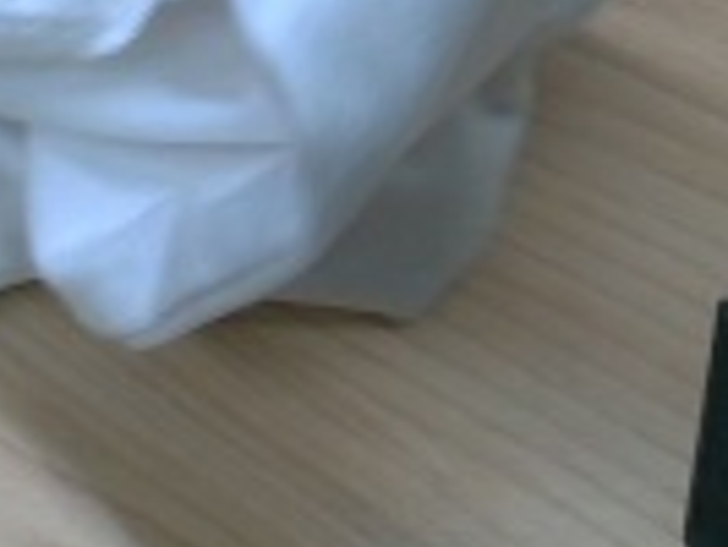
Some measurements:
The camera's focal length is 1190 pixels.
**Question:** Which lies at the greater depth: pixel (x=396, y=68) or pixel (x=572, y=62)?
[a] pixel (x=396, y=68)
[b] pixel (x=572, y=62)
**Answer:** b

**Question:** For this image, determine the depth of pixel (x=555, y=101).
[a] 0.193m
[b] 0.380m
**Answer:** a

**Question:** Work out how far pixel (x=665, y=522) is from the camera's viewpoint.
[a] 0.155m
[b] 0.518m
[c] 0.284m
**Answer:** a

**Question:** Report the point-to-point distance between pixel (x=665, y=522) and pixel (x=216, y=46).
[a] 0.183m
[b] 0.039m
[c] 0.394m
[d] 0.085m
**Answer:** d

**Question:** Need depth of pixel (x=216, y=46) from the camera.
[a] 0.557m
[b] 0.053m
[c] 0.116m
[d] 0.254m
**Answer:** c

**Question:** Tell me the distance from the viewpoint to pixel (x=199, y=440).
[a] 0.159m
[b] 0.417m
[c] 0.258m
[d] 0.099m
**Answer:** a

**Question:** Distance of pixel (x=177, y=243) from the lens?
[a] 0.060m
[b] 0.122m
[c] 0.248m
[d] 0.030m
**Answer:** b

**Question:** How much distance lies between pixel (x=396, y=68) and pixel (x=555, y=101), point to point?
[a] 0.183m
[b] 0.088m
**Answer:** b

